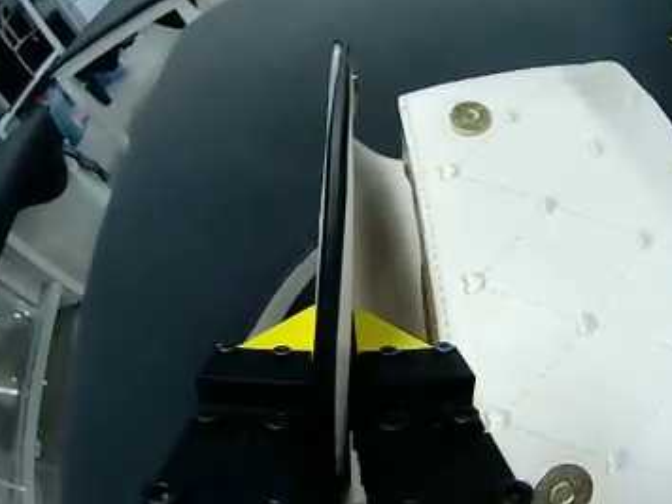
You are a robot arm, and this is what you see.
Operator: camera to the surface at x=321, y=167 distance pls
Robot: 28.3 cm.
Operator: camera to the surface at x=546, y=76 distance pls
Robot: 17.0 cm.
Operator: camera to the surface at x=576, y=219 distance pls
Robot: 12.9 cm.
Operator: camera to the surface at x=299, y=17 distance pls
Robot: 44.0 cm.
